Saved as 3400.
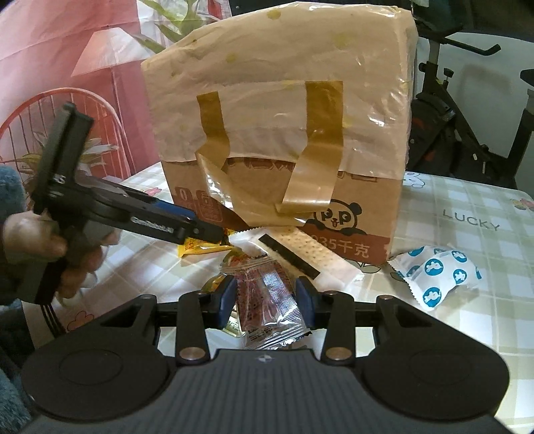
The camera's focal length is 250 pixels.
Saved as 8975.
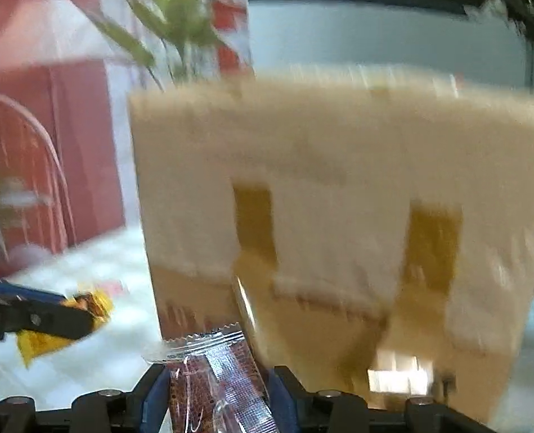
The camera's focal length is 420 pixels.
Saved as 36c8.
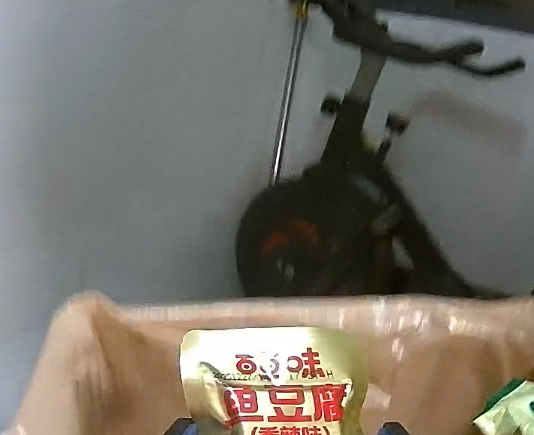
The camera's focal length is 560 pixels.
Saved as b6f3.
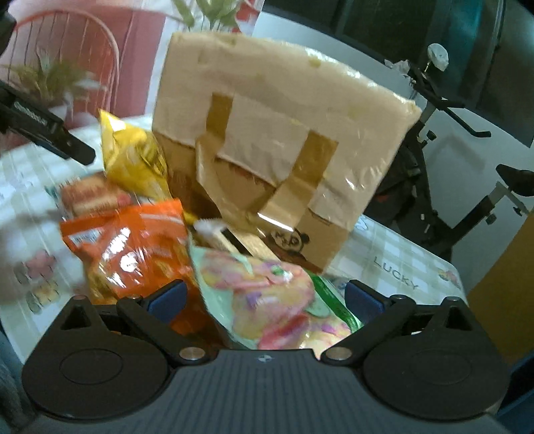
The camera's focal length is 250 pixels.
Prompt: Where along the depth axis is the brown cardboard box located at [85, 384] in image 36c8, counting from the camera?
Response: around 229 mm

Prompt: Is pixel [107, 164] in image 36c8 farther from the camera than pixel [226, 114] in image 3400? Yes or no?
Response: yes

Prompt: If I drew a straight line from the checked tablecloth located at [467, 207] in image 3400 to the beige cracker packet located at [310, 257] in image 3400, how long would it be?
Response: around 267 mm

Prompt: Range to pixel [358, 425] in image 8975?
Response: around 76 mm

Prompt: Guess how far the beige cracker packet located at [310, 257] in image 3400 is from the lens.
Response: around 201 mm

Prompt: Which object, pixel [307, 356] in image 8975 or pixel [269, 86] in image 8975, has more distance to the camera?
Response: pixel [307, 356] in image 8975

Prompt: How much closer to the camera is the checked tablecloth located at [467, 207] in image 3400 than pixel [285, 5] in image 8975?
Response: 895 mm

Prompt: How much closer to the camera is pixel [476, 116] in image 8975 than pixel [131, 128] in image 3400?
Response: 402 mm

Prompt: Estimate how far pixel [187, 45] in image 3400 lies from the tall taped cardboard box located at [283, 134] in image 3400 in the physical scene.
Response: around 132 mm

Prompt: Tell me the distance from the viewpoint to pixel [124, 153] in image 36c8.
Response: around 1247 mm

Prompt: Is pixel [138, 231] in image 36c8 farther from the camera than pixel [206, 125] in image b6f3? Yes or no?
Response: yes

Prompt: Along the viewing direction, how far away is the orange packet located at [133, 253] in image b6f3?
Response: around 159 mm

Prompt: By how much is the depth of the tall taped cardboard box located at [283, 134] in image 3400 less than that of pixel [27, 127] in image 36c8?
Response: 841 mm

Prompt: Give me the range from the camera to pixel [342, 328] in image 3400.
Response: around 68 mm

